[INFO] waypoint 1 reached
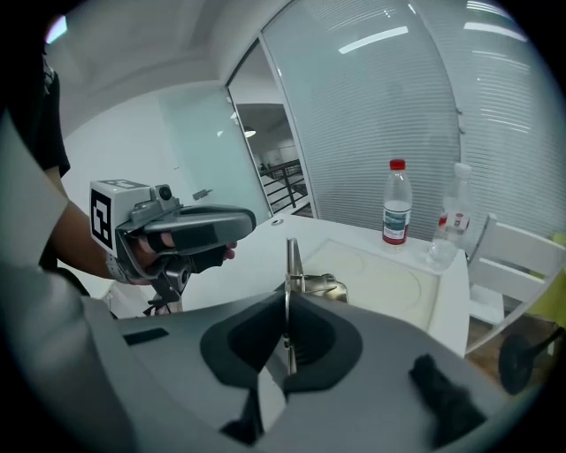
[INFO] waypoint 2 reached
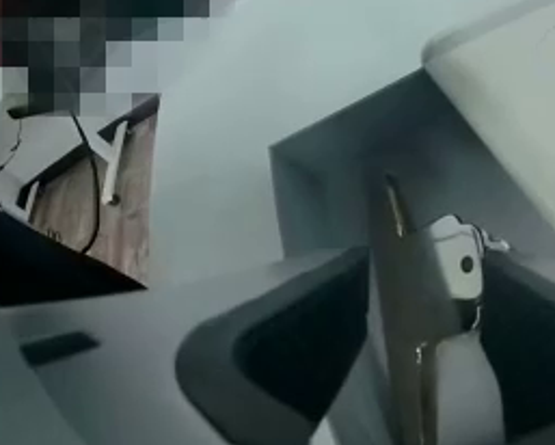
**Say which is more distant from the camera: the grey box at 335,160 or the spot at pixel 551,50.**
The grey box at 335,160

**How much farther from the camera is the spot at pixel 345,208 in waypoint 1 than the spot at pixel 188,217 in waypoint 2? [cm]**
74.2 centimeters

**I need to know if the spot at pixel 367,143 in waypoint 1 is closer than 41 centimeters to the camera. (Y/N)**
N

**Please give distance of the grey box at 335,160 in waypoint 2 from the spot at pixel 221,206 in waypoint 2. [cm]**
Around 11.2 centimeters

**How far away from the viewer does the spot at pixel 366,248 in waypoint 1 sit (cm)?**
Around 34.3 centimeters

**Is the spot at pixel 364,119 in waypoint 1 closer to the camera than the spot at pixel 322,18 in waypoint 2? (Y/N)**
N

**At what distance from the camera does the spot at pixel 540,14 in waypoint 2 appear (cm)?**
Around 12.4 centimeters

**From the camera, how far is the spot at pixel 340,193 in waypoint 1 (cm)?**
Around 102.9 centimeters

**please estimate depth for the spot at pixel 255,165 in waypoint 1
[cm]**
Around 176.7 centimeters

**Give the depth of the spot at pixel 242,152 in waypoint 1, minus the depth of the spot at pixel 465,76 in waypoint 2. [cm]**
147.5 centimeters

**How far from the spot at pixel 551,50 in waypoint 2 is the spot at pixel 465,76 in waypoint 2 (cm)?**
Around 5.5 centimeters

